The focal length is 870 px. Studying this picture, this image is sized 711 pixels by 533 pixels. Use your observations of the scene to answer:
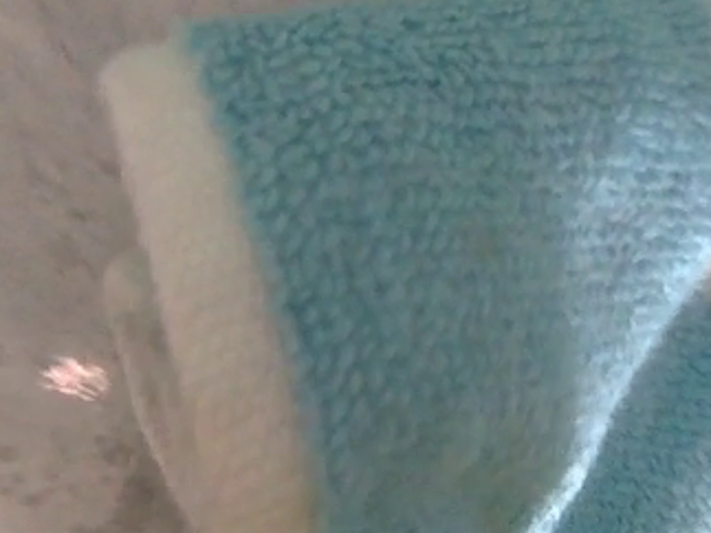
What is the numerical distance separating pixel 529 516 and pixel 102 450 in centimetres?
5.0

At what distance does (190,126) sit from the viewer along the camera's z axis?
68 millimetres

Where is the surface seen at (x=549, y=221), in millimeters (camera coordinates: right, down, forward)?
(17, -4, 76)

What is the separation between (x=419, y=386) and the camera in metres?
0.069

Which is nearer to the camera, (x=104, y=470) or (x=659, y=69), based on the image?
(x=659, y=69)

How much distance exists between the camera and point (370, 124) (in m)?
0.071

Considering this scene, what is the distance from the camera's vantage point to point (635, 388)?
0.089 m

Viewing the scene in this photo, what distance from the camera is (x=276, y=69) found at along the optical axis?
7.0 centimetres

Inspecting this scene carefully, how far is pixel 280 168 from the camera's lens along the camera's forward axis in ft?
0.220

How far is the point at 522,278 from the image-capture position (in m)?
0.075

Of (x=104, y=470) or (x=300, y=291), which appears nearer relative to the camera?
(x=300, y=291)

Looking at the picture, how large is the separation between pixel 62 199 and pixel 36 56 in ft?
0.047

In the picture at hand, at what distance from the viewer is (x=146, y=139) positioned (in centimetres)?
6.9

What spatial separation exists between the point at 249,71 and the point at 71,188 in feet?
0.107

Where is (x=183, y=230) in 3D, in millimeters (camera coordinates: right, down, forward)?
(-13, -3, 65)

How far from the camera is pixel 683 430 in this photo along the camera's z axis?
9.0 centimetres

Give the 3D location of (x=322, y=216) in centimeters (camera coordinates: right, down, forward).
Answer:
(-0.3, -0.4, 6.7)

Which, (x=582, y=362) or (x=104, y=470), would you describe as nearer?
(x=582, y=362)

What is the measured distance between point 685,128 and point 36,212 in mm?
66

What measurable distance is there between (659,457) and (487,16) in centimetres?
4.9
